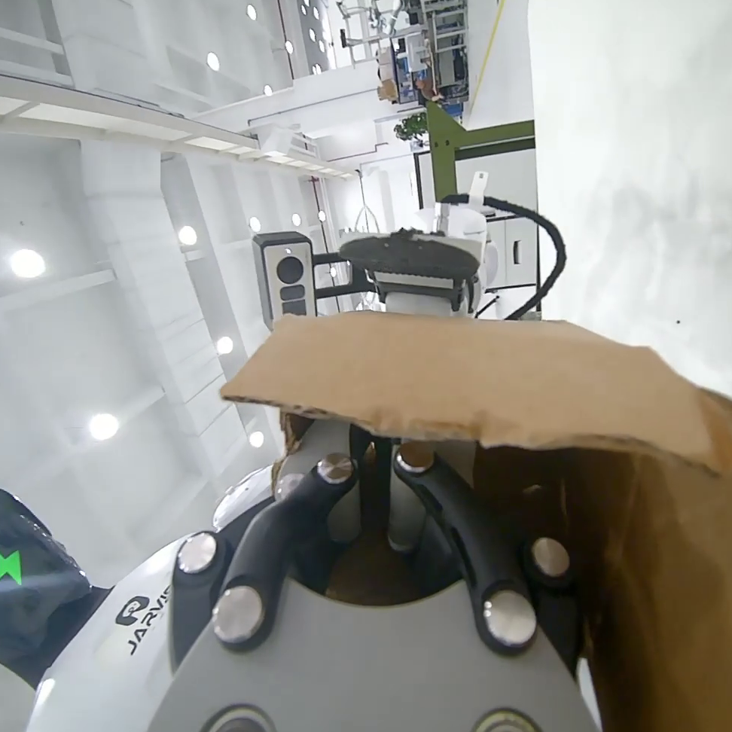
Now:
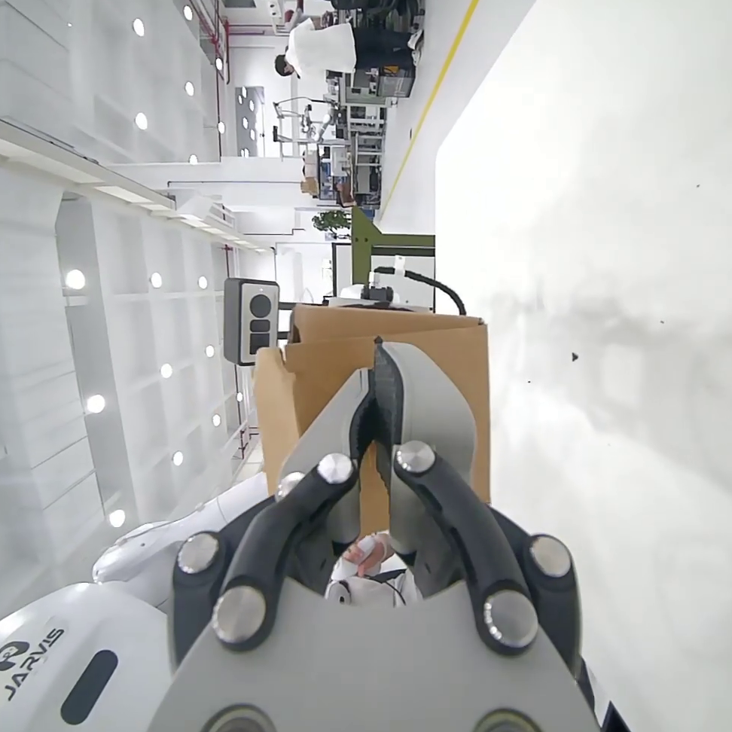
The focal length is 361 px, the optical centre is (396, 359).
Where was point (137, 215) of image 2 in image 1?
[227, 162]
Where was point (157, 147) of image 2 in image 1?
[232, 85]
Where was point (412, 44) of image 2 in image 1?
out of view
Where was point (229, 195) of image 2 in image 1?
[307, 121]
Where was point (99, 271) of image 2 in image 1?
[206, 224]
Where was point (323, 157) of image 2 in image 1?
[398, 51]
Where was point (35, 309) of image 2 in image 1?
[161, 267]
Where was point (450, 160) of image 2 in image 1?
[546, 7]
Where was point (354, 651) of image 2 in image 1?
on the gripper
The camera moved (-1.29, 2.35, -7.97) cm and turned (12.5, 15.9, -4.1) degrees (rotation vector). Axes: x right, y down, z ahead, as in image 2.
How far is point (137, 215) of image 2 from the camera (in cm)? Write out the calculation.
Same point in image 1: (227, 162)
Lens distortion: too large to triangulate
Estimated depth ≈ 445.2 cm
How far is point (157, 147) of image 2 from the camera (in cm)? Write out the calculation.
Same point in image 1: (232, 85)
Lens distortion: too large to triangulate
Estimated depth ≈ 456.5 cm
